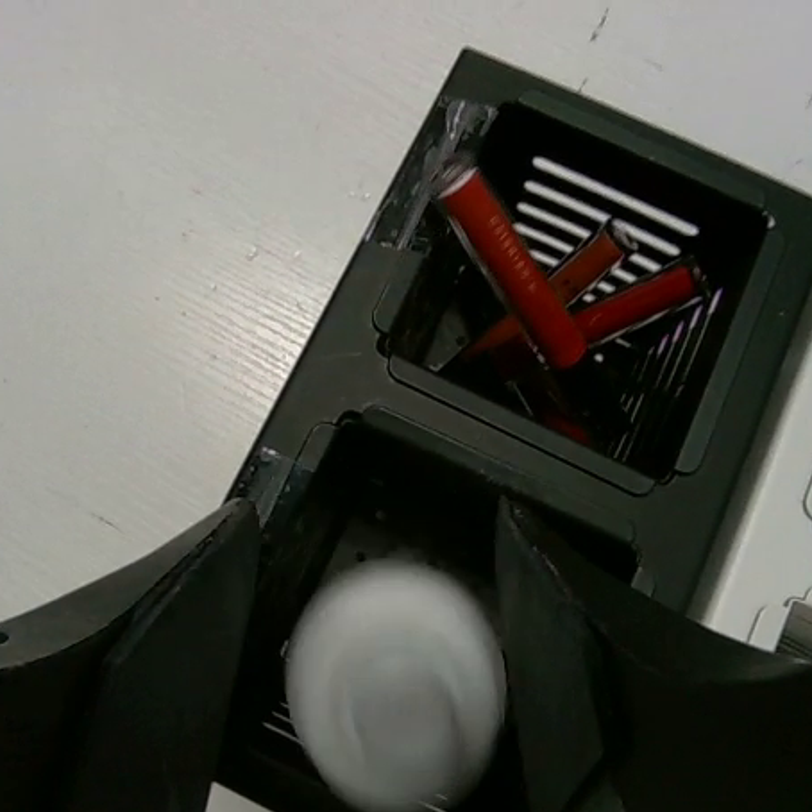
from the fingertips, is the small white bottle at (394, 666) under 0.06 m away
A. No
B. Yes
B. Yes

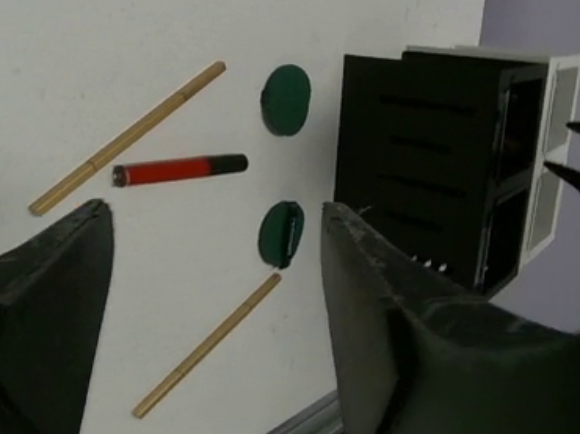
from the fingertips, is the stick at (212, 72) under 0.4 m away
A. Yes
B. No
A. Yes

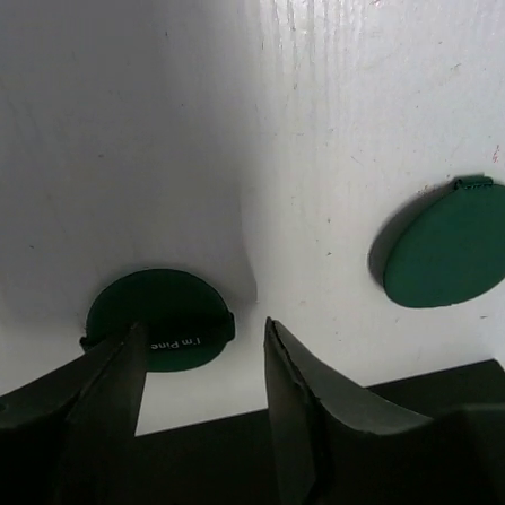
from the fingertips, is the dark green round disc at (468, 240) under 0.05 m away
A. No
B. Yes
A. No

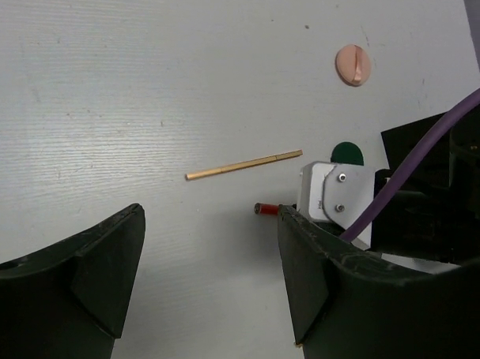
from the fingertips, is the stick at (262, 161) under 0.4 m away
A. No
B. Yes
B. Yes

